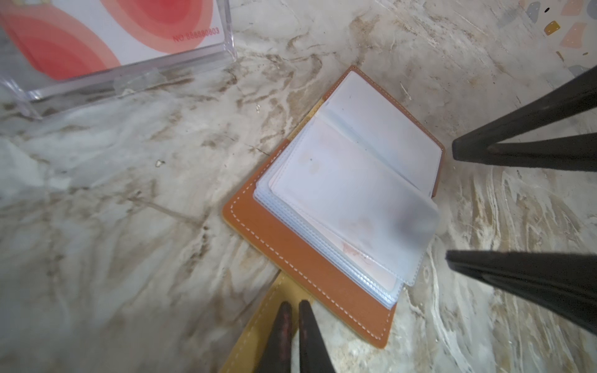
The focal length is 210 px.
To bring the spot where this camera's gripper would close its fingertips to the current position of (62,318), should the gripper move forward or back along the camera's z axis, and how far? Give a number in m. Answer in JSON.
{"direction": "back", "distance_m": 0.018}

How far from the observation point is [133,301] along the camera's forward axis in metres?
0.084

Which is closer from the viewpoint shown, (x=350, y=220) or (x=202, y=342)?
(x=202, y=342)

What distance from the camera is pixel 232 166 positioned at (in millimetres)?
115

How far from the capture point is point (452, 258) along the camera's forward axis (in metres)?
0.091

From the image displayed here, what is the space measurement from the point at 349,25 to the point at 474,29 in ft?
0.784

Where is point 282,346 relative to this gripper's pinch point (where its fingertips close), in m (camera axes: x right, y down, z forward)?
(-0.003, -0.005, -0.025)

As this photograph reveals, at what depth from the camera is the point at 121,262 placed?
8.6 centimetres

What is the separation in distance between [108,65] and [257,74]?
78mm

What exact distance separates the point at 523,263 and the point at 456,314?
0.260 ft

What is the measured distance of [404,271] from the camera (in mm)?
119

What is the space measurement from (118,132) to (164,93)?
3.1cm

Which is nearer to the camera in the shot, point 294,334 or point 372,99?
point 294,334

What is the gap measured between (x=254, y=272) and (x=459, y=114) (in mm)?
242

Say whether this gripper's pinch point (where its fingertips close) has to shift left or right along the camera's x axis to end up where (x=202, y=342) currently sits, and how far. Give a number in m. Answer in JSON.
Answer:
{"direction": "left", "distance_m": 0.037}

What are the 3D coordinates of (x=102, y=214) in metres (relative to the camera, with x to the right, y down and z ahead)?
(-0.082, 0.007, 0.089)

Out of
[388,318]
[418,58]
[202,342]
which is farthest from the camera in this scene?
[418,58]

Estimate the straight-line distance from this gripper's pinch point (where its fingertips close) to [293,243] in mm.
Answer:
31

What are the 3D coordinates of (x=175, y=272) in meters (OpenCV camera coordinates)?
(-0.052, 0.031, 0.091)

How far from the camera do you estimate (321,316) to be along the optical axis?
4.14 inches

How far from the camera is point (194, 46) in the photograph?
4.66 inches

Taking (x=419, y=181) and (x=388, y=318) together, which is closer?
(x=388, y=318)

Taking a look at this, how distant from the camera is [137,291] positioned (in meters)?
0.085

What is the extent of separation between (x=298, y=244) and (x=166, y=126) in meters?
0.090

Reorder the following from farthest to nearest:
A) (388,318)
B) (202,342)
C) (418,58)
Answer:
(418,58) → (388,318) → (202,342)

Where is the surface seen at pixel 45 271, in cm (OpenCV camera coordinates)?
(-9.3, 2.6, 7.8)

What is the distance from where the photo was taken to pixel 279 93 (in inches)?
5.61
